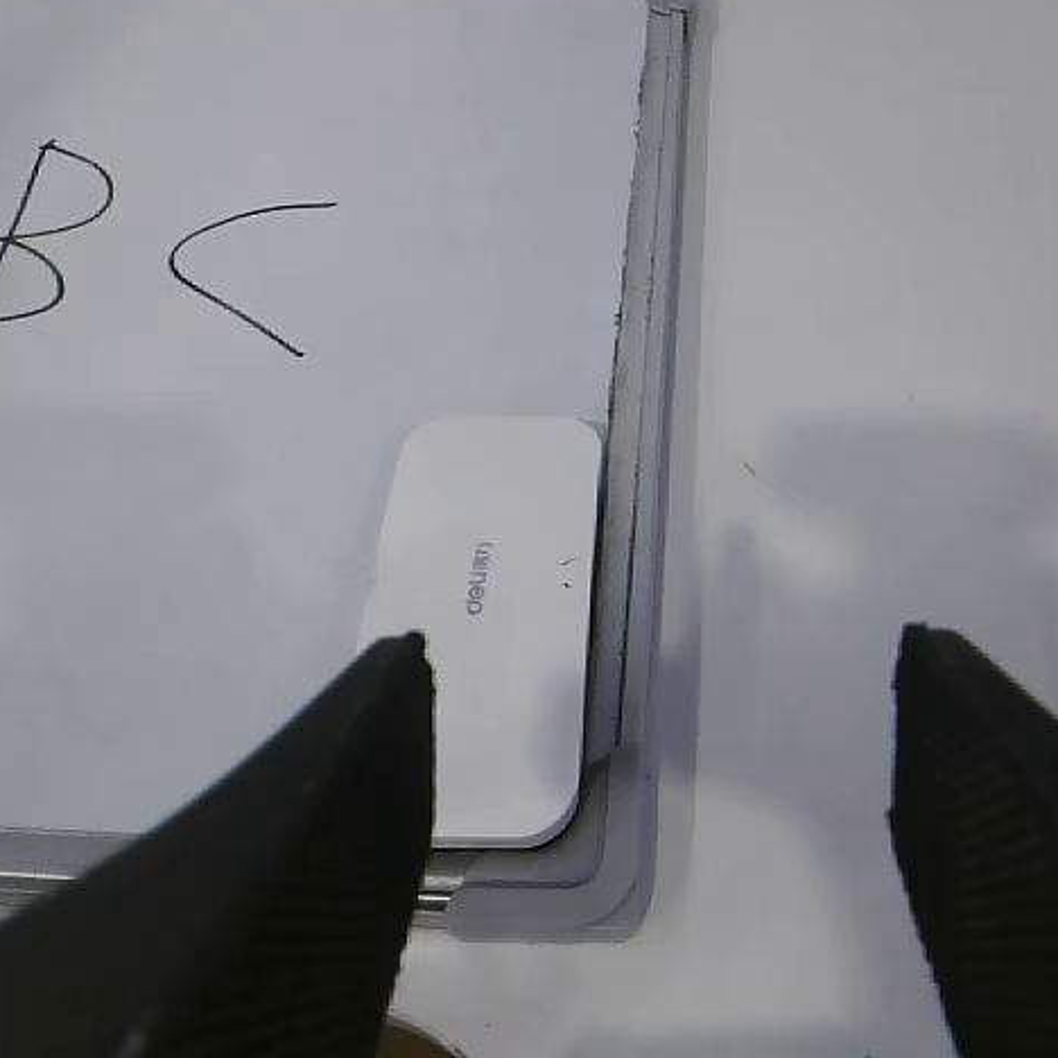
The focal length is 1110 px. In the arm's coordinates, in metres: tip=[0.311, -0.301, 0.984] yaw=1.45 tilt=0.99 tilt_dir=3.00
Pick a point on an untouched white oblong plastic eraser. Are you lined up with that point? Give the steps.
Untouched white oblong plastic eraser: pixel (487, 548)
Going straight down, the gripper lands at: (623, 986)
Error right in the image ≈ -0.040 m
Error up in the image ≈ 0.108 m
Image right, in the arm's axes = (cos(yaw), sin(yaw)) = (cos(1.45), sin(1.45)) = (0.121, 0.993)
Image up, in the arm's axes = (-sin(yaw), cos(yaw)) = (-0.993, 0.121)
Move = error right × image right + error up × image up = -0.040 × (0.121, 0.993) + 0.108 × (-0.993, 0.121) = (-0.112, -0.027) m
Target = tip + move = (0.311, -0.301) + (-0.112, -0.027) = (0.199, -0.328) m
Distance to move = √((-0.112)² + (-0.027)²) = 0.115 m
Lined up (within 0.02 m)? 0.115 ≥ 0.02, so no
